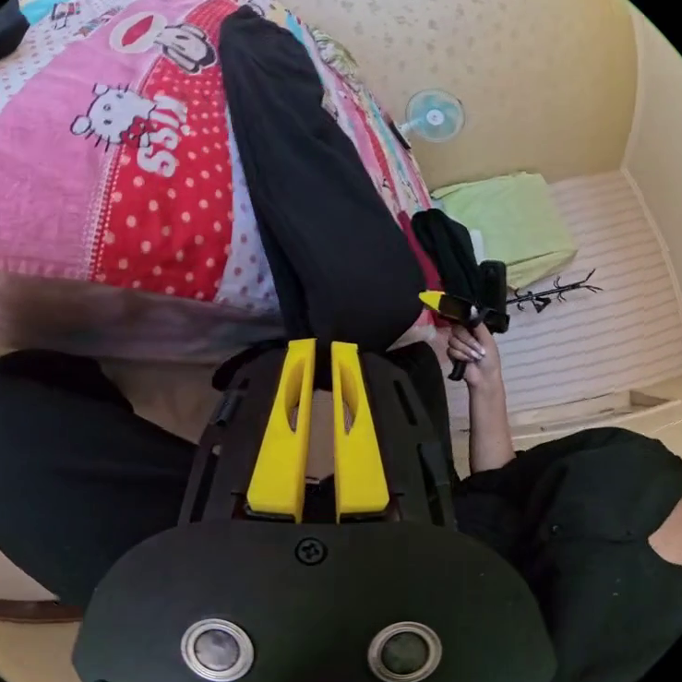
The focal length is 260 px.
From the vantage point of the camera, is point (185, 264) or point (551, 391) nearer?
point (185, 264)

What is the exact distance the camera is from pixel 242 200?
0.220 m

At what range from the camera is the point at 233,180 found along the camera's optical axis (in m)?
0.211

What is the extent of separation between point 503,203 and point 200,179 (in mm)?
2834

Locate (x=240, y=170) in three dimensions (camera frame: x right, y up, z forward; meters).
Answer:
(-0.099, 0.175, 0.220)

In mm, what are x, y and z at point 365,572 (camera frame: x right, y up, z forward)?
(6, -48, 41)

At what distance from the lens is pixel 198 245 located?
189 mm

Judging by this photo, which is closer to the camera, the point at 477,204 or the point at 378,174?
the point at 378,174

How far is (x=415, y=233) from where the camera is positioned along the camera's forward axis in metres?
0.731

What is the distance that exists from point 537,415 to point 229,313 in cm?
296.9

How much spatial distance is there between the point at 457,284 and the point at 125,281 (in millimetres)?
752

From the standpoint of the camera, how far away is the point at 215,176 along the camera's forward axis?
0.637 ft

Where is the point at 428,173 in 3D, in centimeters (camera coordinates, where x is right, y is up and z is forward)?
(86.3, 160.9, 215.1)

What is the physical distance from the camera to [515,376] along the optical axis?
2.390 metres

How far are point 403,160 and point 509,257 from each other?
1466 mm

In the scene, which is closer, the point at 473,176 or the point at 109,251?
the point at 109,251

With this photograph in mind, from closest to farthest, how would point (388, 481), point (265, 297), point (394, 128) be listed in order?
point (388, 481) → point (265, 297) → point (394, 128)

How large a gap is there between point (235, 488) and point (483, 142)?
2.777 meters

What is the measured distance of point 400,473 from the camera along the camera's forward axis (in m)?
0.068

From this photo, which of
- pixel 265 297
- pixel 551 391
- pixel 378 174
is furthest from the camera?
pixel 551 391

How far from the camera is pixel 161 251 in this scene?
0.165m

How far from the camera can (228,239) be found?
0.688 feet

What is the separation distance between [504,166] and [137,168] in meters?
3.029
